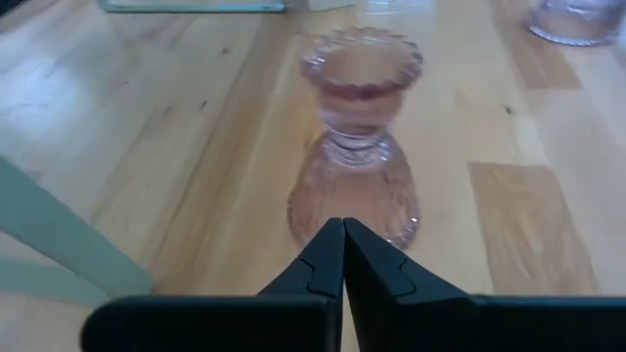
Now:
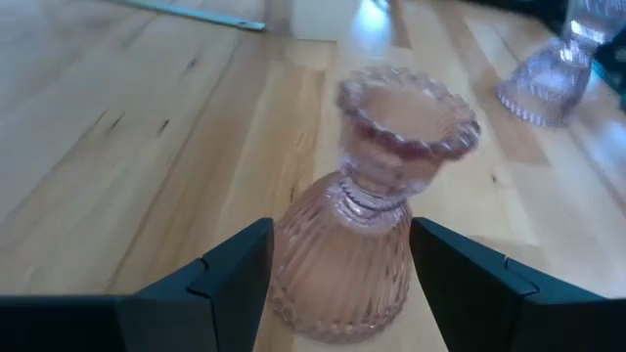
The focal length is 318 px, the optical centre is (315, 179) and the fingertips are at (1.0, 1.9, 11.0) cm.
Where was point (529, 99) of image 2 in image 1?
[563, 21]
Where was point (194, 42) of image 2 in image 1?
[226, 32]
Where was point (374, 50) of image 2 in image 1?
[392, 5]
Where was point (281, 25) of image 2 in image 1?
[300, 3]
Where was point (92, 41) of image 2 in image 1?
[147, 47]
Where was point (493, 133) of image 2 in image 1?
[515, 66]
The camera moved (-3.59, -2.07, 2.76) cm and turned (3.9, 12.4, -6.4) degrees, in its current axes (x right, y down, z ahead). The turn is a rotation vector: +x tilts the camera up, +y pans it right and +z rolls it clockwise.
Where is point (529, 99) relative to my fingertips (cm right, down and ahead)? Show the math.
Same point in image 1: (563, 21)
Lens distortion: small
With the camera's turn undone = (563, 21) rotated by (-3.9, -12.4, 6.4) degrees = (474, 86)
Shift in x = 474 - 529 = -55 px
Pixels from centre = 474 - 315 = 159 px
Depth = (focal length * move right - pixels from centre * move ahead) / shift = (318 * (-3.59) - 159 * 2.76) / (-55) = (-1141.62 - 438.84) / (-55) = -1580.46 / (-55) = 28.7 cm
Right of the camera: about 19.6 cm
Down from the camera: about -7.3 cm
From the fingertips = (right, down, depth) - fingertips = (19.6, -7.3, 28.7) - (1.0, 1.9, 11.0) = (18.6, -9.2, 17.7) cm
Between the fingers? no
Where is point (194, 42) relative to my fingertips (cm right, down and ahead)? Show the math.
Same point in image 1: (226, 32)
Lens distortion: small
With the camera's turn undone = (226, 32) rotated by (-3.9, -12.4, 6.4) degrees = (167, 33)
Shift in x = 167 - 194 = -27 px
Pixels from centre = 167 - 315 = -148 px
Depth = (focal length * move right - pixels from centre * move ahead) / shift = (318 * (-3.59) - (-148) * 2.76) / (-27) = (-1141.62 - (-408.48)) / (-27) = -733.14 / (-27) = 27.2 cm
Right of the camera: about -10.4 cm
Down from the camera: about -11.8 cm
From the fingertips = (right, down, depth) - fingertips = (-10.4, -11.8, 27.2) - (1.0, 1.9, 11.0) = (-11.4, -13.7, 16.2) cm
Between the fingers? no
